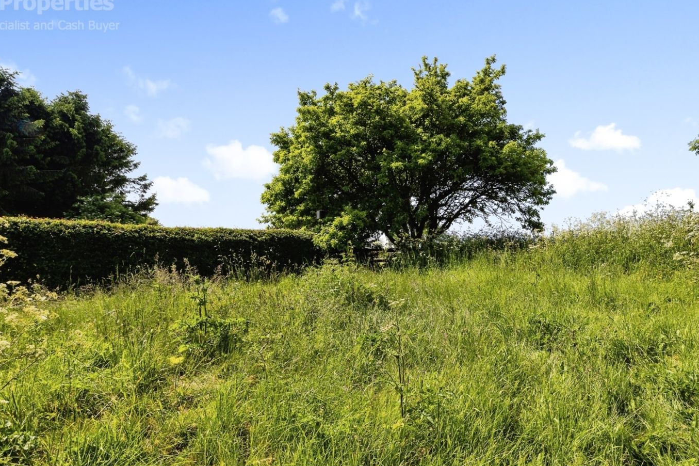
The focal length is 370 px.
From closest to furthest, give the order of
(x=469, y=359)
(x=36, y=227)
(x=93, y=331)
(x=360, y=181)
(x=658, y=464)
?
(x=658, y=464), (x=469, y=359), (x=93, y=331), (x=36, y=227), (x=360, y=181)

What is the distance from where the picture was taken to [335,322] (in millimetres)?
4199

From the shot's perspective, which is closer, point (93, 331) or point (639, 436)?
point (639, 436)

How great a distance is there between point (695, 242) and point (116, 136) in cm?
2980

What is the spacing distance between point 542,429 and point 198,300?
3515 mm

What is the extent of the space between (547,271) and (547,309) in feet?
6.76

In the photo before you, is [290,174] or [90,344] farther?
[290,174]

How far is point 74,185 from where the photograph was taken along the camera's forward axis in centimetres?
2334

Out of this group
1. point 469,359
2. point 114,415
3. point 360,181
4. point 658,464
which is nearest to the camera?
point 658,464

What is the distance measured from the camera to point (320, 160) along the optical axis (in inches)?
472

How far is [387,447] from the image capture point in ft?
6.82

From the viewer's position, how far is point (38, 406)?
8.51ft

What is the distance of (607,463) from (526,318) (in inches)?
80.4

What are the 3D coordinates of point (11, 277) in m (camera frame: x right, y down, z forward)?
(-5.56, 0.80, 7.08)

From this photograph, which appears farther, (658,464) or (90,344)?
(90,344)

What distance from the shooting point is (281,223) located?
559 inches

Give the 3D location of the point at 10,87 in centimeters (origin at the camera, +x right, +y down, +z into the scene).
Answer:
(-1745, -747, 2293)

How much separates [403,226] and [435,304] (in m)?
8.19

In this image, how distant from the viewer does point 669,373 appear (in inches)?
96.9

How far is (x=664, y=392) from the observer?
2.34 m

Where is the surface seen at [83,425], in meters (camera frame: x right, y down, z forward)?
(-1.59, 1.20, 2.46)

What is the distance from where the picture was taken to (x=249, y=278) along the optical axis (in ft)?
22.8

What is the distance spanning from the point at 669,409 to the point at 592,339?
1.05 m
